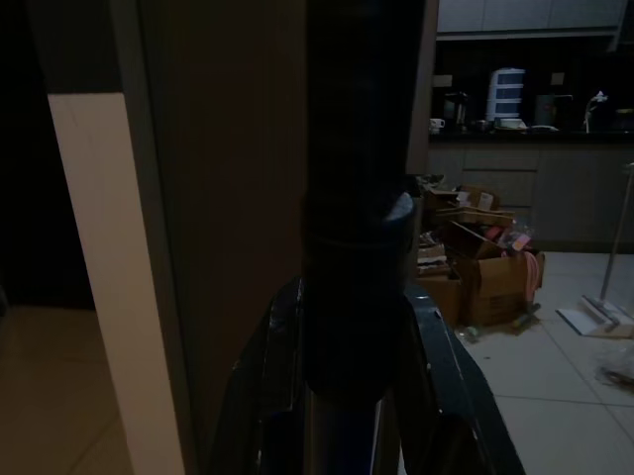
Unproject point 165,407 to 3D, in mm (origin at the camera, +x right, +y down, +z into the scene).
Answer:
(-312, 345, 811)

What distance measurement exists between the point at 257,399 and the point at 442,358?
0.033m

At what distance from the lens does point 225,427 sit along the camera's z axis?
0.064 meters

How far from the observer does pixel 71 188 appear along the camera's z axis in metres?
0.709

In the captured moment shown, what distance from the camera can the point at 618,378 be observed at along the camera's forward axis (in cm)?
137.6

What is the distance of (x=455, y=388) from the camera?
0.067 m

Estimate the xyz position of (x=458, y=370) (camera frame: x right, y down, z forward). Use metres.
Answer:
(0.024, 0.023, 0.070)

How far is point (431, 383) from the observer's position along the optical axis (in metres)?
0.068

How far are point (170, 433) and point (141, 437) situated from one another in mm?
68

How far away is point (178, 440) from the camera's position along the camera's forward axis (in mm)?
838

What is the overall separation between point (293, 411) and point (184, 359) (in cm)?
85.1

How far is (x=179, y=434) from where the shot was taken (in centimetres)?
83.6

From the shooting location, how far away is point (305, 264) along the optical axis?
0.083 m

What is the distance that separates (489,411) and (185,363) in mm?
867

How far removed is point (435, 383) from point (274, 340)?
29mm

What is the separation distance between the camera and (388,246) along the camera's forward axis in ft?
0.248

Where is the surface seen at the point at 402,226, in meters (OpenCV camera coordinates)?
(0.015, -0.002, 0.075)
